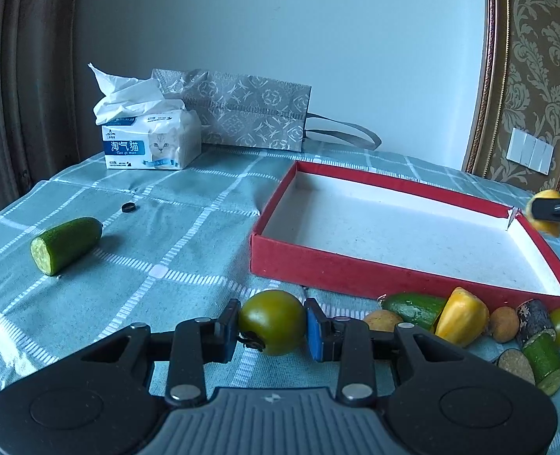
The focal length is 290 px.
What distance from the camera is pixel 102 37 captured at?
67.1 cm

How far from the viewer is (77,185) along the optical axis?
325 millimetres

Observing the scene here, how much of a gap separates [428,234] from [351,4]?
63.2 cm

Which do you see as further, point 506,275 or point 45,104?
point 45,104

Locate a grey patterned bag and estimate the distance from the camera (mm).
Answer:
(244, 110), 466 mm

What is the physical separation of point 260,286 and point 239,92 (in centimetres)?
36.9

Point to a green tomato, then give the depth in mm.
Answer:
(272, 322), 123 mm

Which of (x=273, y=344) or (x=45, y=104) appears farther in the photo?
(x=45, y=104)

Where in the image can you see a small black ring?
[128,207]

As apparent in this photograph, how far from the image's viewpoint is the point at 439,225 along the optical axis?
30.5 cm

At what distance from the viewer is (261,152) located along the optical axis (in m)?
0.472

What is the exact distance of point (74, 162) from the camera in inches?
33.40

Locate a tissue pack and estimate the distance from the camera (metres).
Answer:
(152, 140), 0.354 metres

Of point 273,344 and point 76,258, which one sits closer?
point 273,344

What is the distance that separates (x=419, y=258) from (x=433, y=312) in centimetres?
10.3

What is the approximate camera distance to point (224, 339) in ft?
0.319

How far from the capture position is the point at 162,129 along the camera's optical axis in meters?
0.350

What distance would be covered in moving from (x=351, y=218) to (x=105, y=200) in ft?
0.896

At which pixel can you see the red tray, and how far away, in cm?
[393, 279], 18.1 cm

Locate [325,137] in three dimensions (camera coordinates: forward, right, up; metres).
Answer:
(0.578, 0.094, 0.184)

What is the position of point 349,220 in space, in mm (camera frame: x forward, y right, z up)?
(295, 71, 7)

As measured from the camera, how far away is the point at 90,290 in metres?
0.176
